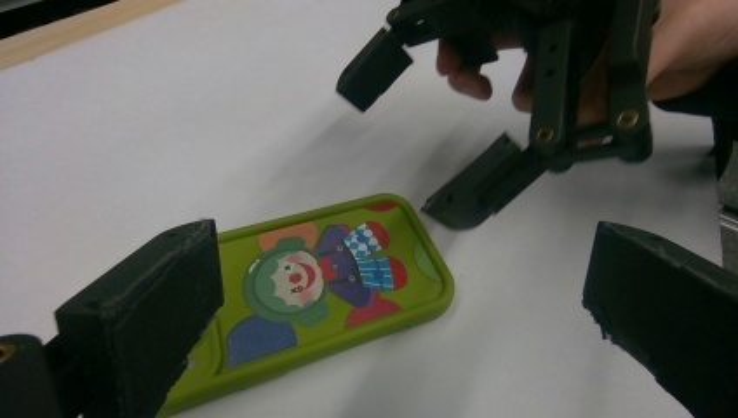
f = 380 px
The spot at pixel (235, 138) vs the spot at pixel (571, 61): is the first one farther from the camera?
yes
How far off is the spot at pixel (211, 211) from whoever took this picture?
The camera is 0.217 m from the spot at pixel (211, 211).
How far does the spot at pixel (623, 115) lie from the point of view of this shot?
I'd estimate 0.115 m.
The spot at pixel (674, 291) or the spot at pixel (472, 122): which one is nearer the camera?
The closer one is the spot at pixel (674, 291).
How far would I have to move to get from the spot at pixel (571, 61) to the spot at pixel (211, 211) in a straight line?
About 0.190 m, straight-line.
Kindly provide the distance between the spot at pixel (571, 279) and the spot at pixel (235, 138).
roughly 0.227 m
